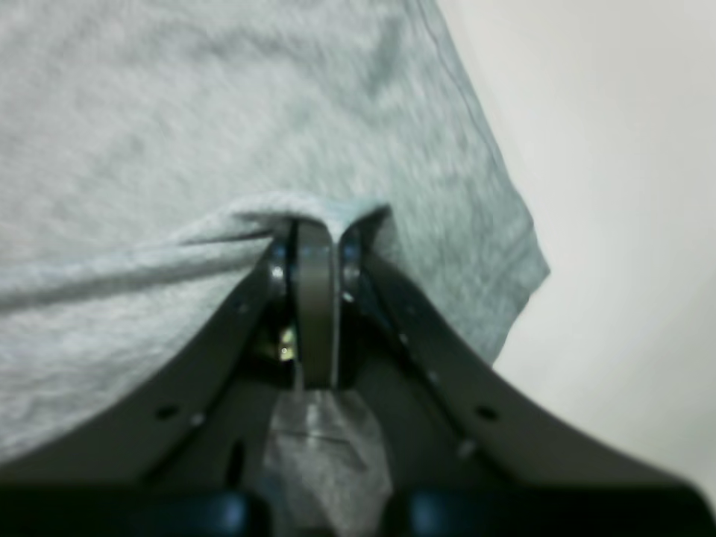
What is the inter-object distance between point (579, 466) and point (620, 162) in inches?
7.33

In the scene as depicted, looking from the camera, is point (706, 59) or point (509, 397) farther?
point (706, 59)

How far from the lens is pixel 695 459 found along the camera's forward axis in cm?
16.8

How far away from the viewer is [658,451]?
16.8 centimetres

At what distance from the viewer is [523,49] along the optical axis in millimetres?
203

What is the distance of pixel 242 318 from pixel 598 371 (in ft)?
0.520

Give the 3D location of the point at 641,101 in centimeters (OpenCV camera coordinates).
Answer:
(13.6, -8.0, 19.9)

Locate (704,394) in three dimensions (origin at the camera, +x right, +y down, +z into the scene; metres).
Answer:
(0.144, 0.053, 0.173)

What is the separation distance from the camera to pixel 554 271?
182mm

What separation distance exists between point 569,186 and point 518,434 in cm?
16.5

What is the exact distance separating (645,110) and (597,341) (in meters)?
0.115

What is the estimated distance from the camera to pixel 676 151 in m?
0.194

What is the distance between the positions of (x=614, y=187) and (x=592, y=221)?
0.81 inches

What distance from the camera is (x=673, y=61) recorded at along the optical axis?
204 mm

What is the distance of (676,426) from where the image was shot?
0.170 metres

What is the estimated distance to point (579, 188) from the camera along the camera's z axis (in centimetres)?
19.0

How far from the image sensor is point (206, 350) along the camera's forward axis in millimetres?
71

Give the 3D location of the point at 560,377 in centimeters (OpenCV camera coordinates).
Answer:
(8.4, 4.6, 17.3)

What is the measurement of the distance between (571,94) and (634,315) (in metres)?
0.107
